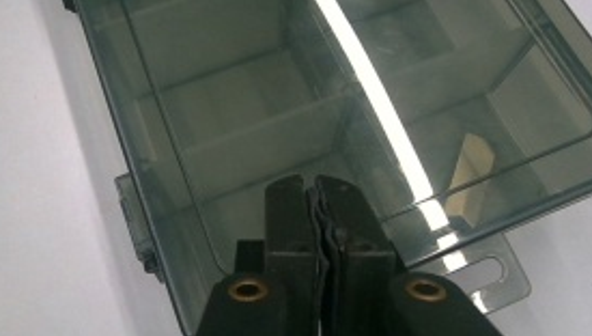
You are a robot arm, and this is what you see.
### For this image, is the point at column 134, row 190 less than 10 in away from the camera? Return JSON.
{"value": true}

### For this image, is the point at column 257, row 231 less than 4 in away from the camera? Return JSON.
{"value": false}

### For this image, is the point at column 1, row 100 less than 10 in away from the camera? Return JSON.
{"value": true}

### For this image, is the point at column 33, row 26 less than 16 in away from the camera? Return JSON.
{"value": true}

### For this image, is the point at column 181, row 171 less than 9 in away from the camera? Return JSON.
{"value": true}

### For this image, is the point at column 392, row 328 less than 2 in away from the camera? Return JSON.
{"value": false}

